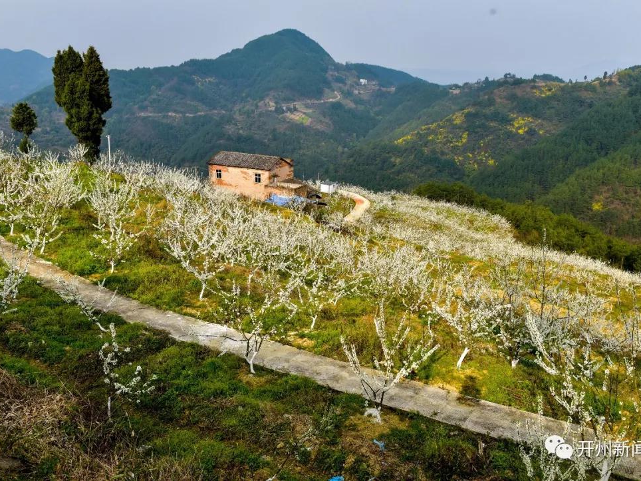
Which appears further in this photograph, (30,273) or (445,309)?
(30,273)

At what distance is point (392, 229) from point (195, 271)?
34694mm

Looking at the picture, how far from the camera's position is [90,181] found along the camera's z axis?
33.7 m

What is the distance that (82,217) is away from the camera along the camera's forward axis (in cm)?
2715

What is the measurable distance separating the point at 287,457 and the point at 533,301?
19.3 m

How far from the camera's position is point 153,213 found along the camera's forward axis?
2676cm

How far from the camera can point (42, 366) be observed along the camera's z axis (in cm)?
1186

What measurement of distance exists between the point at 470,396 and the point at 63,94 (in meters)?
45.8

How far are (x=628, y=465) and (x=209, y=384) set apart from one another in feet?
35.9

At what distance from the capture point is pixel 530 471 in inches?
278

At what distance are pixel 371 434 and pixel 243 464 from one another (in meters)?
3.22

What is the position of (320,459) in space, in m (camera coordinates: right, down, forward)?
(0.01, 4.84, 9.14)

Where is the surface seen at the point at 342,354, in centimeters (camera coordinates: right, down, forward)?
(78, 406, 1472)

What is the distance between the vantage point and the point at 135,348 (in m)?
13.5

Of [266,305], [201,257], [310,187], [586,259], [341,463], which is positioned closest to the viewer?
[341,463]

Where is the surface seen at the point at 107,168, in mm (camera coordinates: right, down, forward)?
(-19365, -6530, 38152)

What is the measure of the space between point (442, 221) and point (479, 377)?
49.6 m

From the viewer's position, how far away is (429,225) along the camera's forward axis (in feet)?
188

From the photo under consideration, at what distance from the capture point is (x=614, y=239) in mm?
69442

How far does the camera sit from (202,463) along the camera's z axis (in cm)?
838

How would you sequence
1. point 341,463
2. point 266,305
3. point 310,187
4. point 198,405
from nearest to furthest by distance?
point 341,463
point 198,405
point 266,305
point 310,187

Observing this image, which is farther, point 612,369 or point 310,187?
point 310,187

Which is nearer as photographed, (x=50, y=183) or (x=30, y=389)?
(x=30, y=389)
